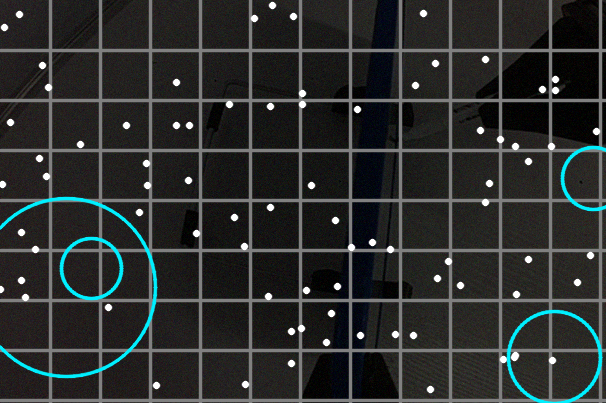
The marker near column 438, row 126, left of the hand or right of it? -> Should be right.
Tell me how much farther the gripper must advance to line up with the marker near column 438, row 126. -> 168mm forward.
